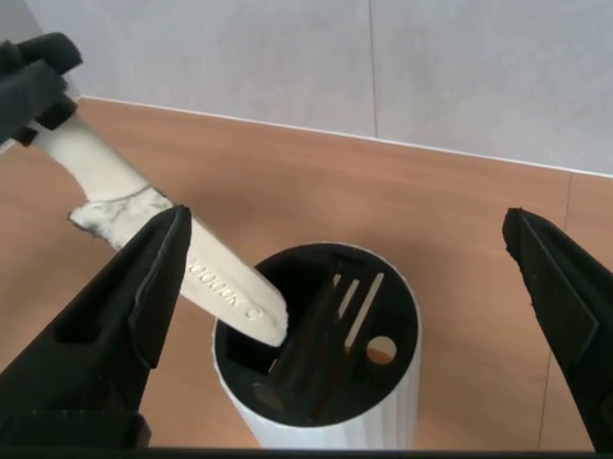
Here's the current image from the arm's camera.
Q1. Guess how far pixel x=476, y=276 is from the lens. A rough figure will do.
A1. 496 millimeters

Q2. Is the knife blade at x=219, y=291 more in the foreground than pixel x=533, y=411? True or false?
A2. True

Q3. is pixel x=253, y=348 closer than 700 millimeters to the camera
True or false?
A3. True

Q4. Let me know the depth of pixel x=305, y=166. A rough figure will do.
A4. 723 millimeters

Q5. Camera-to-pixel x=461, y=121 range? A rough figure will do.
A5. 610 millimeters

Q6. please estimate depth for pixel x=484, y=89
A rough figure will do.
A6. 561 millimeters

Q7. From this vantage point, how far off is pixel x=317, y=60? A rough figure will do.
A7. 645 millimeters

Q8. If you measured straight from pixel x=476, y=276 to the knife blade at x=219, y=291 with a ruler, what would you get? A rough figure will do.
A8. 343 millimeters

